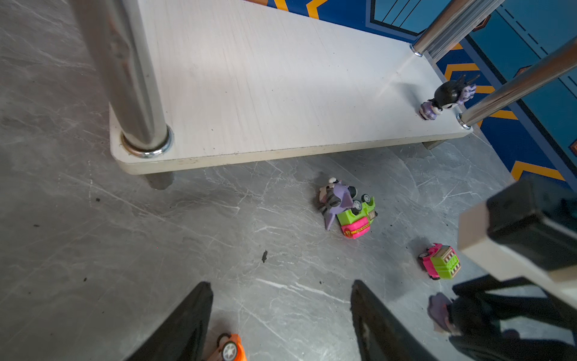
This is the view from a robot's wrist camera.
**Question:** Distance of the point at (251, 79) from the lens?
**Answer:** About 7.9 inches from the camera.

**Question:** farther from camera: the point at (407, 235) or the orange car at (229, 348)?
**Answer:** Probably the point at (407, 235).

**Question:** Camera distance of the point at (451, 240)?
**Answer:** Approximately 12.4 inches.

**Question:** Pick the farther one: the point at (349, 141) or the point at (94, 275).
**Answer:** The point at (349, 141).

**Question:** From this vantage point, how far off is the point at (72, 103)?
**Answer:** The depth is 7.6 inches.

